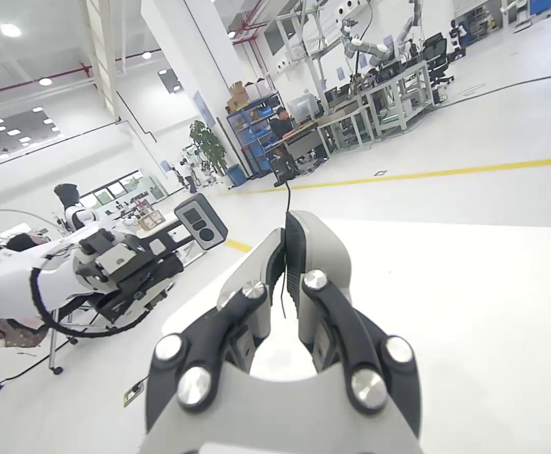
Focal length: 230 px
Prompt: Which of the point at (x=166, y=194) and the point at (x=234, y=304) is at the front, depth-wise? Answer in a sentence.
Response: When the point at (x=166, y=194) and the point at (x=234, y=304) are compared by distance to the camera, the closer is the point at (x=234, y=304).

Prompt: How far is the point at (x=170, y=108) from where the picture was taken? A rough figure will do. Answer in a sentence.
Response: The camera is separated from the point at (x=170, y=108) by 6.6 m.

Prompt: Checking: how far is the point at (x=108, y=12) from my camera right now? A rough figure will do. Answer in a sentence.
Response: The camera is separated from the point at (x=108, y=12) by 4.6 m.

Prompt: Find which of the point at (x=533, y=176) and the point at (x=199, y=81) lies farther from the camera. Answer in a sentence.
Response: Between the point at (x=533, y=176) and the point at (x=199, y=81), the more distant from the lens is the point at (x=199, y=81).

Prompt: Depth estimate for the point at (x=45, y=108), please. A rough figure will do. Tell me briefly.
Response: The depth of the point at (x=45, y=108) is 6.0 m.

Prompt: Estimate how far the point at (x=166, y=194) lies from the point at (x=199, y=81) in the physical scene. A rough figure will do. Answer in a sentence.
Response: The vector from the point at (x=199, y=81) to the point at (x=166, y=194) has a length of 3.5 m.

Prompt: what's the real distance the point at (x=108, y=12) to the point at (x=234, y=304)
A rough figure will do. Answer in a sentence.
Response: The distance from the point at (x=108, y=12) to the point at (x=234, y=304) is 7.0 m.

